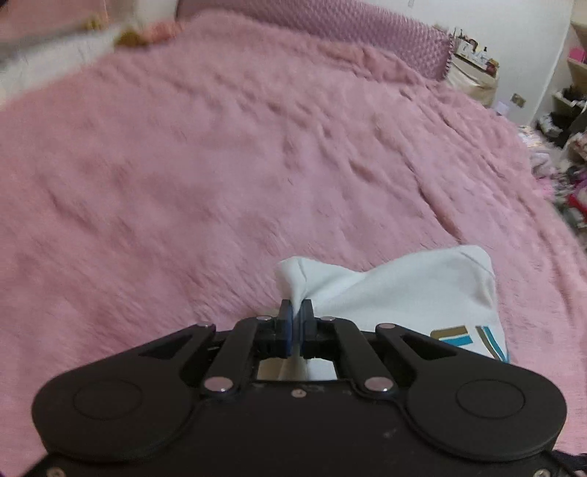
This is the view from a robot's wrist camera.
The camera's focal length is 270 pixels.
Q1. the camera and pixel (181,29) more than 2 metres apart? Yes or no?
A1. no

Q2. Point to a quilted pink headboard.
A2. (330,29)

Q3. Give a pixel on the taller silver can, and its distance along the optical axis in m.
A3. I can't see the taller silver can here.

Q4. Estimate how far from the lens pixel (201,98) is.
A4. roughly 0.433 metres

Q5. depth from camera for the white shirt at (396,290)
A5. roughly 0.211 metres

